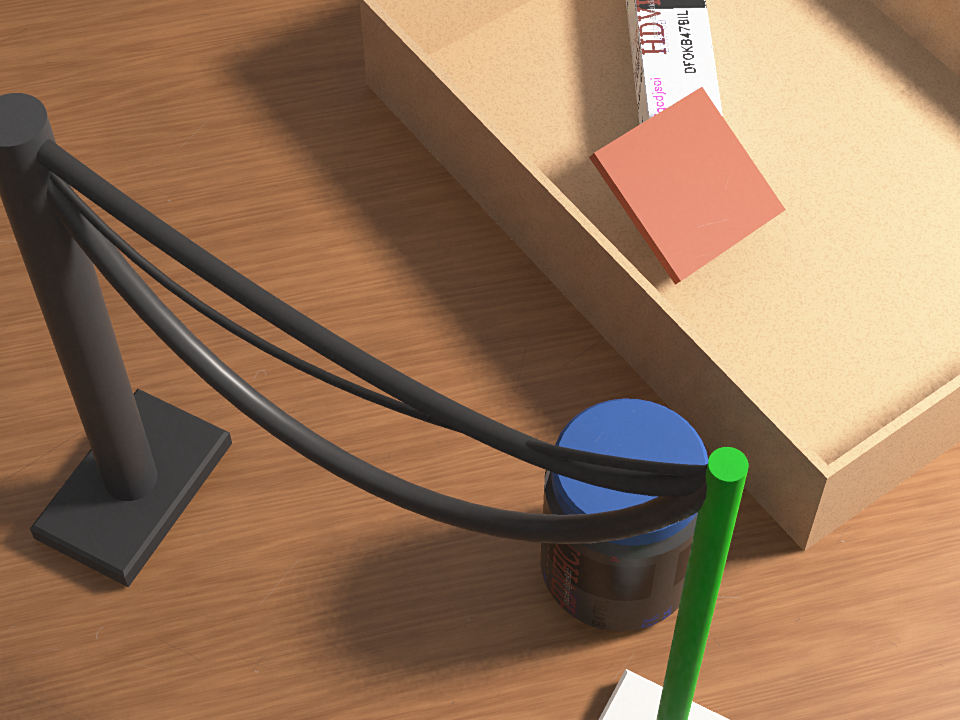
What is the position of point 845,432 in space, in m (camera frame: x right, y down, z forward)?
(0.195, 0.039, 0.952)

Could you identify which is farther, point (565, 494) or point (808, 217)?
point (808, 217)

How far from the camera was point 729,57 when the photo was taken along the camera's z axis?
1.103m

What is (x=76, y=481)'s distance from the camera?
3.030 feet

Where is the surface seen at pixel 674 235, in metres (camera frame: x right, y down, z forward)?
(0.106, -0.068, 0.970)

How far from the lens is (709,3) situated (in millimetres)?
1129

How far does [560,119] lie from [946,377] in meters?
0.278

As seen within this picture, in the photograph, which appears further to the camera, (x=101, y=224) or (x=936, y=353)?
(x=936, y=353)

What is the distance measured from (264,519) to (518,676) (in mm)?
158

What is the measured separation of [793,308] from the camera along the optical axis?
0.997 m

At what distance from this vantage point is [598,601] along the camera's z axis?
862mm

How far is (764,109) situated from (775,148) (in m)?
0.031

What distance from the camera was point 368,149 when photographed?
1.067 metres

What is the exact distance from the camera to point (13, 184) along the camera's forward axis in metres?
0.705

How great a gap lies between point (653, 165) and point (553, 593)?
0.246 meters

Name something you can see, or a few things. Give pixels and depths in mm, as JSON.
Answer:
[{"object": "jar", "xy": [630, 566], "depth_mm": 827}]

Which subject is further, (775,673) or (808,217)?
(808,217)

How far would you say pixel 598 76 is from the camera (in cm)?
109.5
